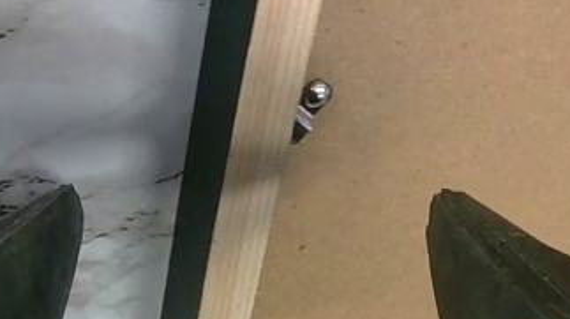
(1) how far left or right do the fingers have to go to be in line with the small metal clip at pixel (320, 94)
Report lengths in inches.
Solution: It comes to 0.6 in to the right.
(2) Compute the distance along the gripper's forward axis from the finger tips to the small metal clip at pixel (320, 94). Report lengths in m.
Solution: I'd say 0.029 m.
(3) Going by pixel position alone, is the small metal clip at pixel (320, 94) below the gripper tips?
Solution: No.
